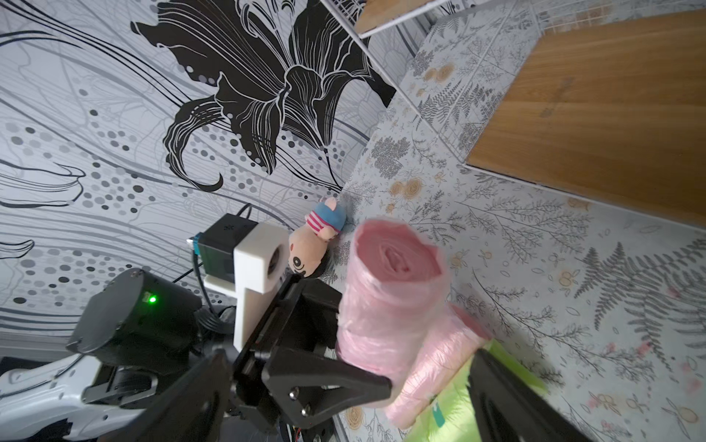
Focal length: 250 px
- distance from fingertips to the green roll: 8.7 inches
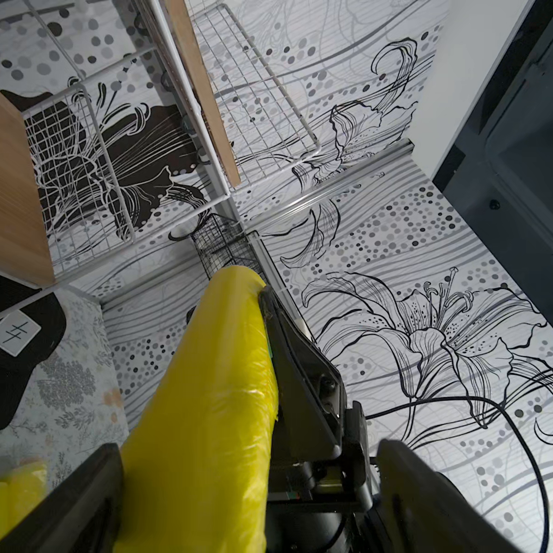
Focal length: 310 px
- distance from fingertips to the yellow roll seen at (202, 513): 0.8 inches
